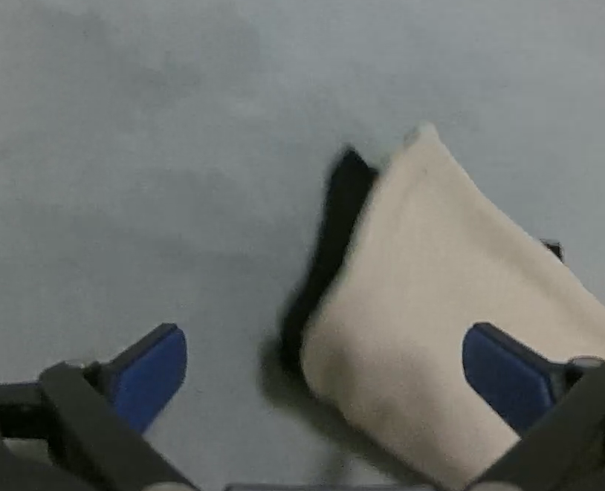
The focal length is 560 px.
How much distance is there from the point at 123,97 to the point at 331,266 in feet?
0.379

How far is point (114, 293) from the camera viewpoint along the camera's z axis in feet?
0.606

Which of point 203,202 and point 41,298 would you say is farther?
point 203,202

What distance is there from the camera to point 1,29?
0.655 feet

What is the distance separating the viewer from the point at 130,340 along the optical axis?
18.0cm

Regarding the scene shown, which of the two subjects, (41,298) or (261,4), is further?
(261,4)

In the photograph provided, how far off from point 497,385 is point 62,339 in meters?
0.131

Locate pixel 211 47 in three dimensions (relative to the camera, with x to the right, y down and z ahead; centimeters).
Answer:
(-4.6, -9.8, 26.3)

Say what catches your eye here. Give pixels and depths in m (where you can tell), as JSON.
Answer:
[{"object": "grey bed sheet", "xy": [23, 64], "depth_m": 0.200}, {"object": "folded cream garment", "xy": [439, 287]}, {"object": "black garment", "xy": [335, 243], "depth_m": 0.249}]

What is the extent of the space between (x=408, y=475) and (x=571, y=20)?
2.364ft

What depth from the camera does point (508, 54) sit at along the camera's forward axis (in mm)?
470

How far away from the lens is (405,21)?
384 millimetres

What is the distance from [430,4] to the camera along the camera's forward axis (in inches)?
16.79

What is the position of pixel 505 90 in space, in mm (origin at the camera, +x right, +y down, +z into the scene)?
(168, -127, 427)

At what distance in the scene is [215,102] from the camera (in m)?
0.248

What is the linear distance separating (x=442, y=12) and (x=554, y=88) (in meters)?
0.155

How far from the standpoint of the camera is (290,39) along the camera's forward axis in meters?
0.300

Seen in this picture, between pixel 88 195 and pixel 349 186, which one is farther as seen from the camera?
pixel 349 186
